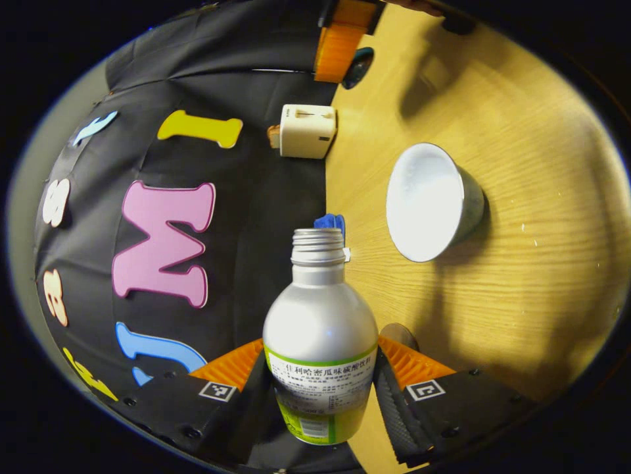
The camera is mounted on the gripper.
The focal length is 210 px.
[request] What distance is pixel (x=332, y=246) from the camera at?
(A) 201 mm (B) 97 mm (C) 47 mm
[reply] (B)
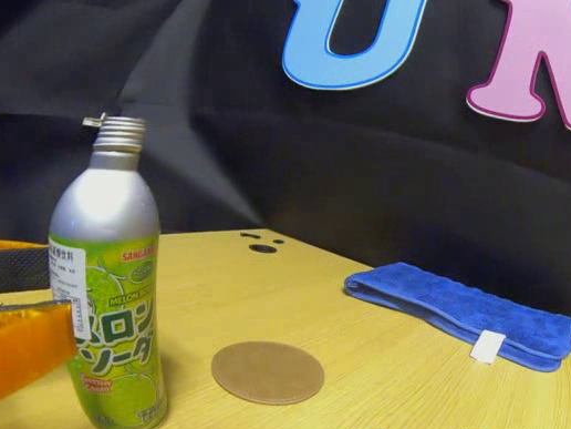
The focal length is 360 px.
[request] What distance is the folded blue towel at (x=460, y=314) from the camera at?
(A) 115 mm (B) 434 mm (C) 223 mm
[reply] (B)
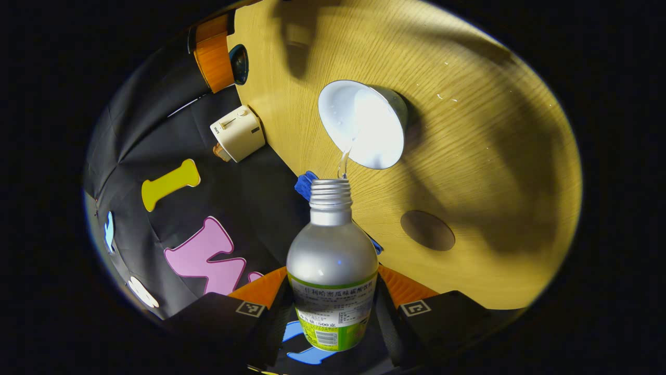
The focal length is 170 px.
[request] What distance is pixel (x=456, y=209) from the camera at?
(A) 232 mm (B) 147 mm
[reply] (B)
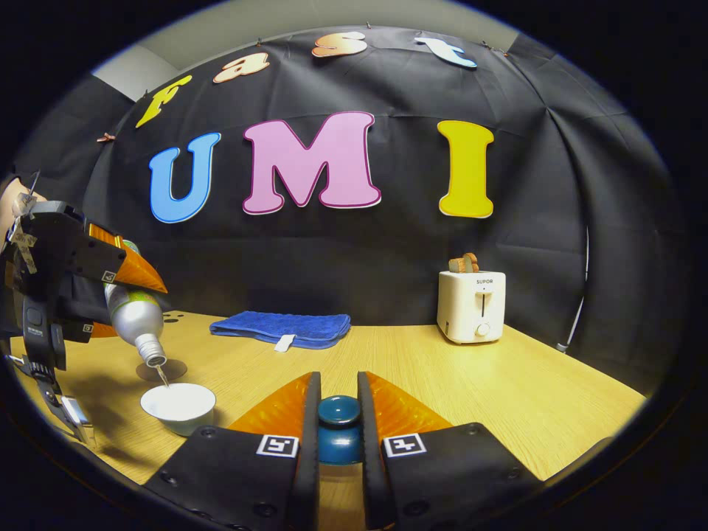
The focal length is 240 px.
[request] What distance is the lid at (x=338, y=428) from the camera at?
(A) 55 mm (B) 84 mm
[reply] (B)
